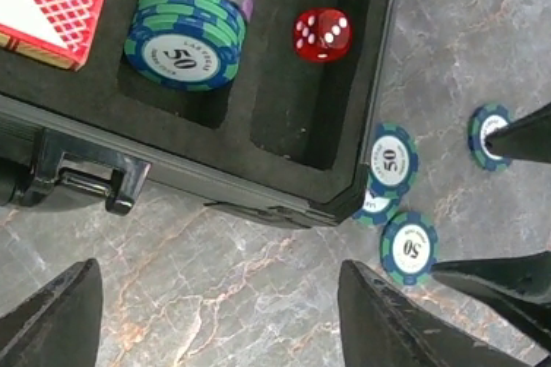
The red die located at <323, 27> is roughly one inch across.
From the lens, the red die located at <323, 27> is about ten inches away.
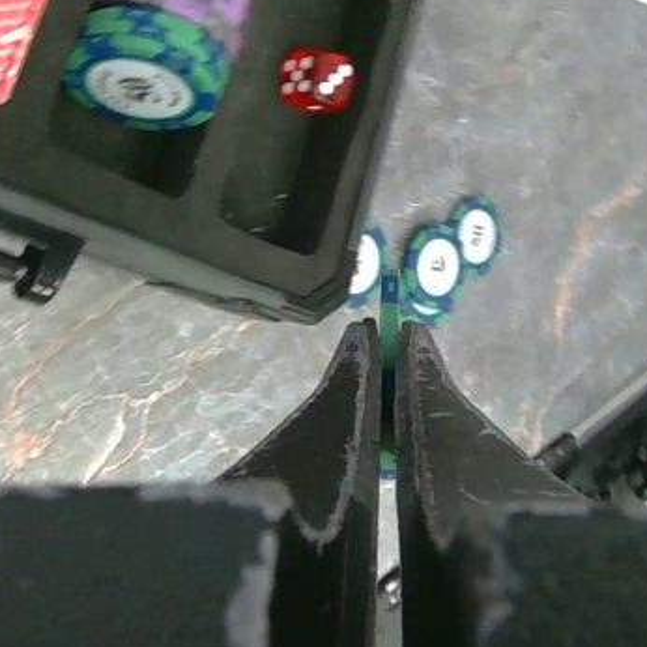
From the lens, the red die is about ten inches away.
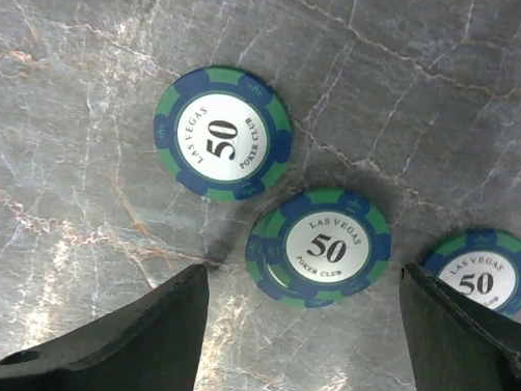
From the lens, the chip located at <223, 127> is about five inches away.
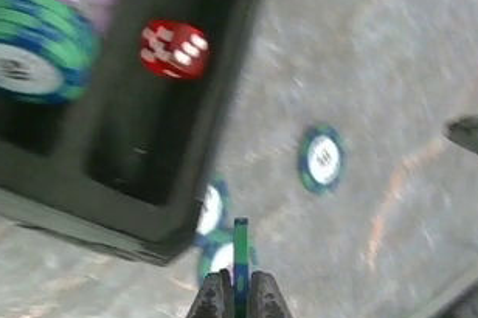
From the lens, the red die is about ten inches away.
